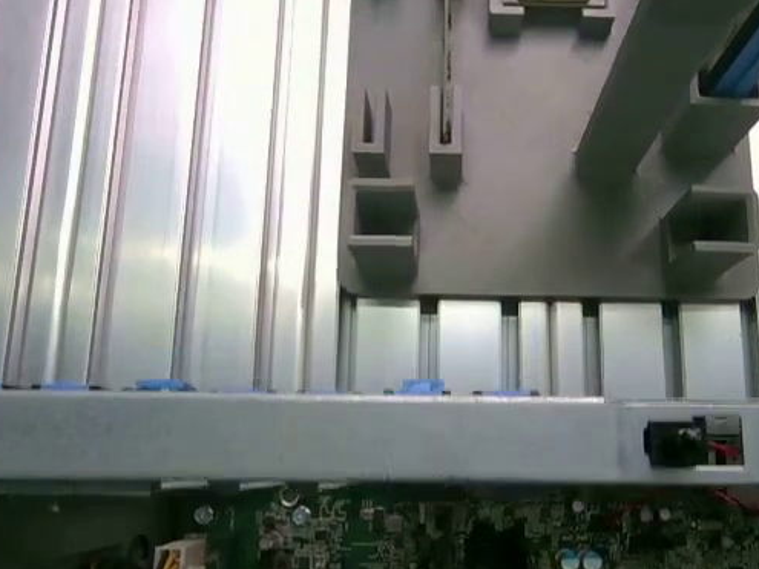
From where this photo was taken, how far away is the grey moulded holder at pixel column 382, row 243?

26.0 centimetres

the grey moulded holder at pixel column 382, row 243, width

3.1 centimetres

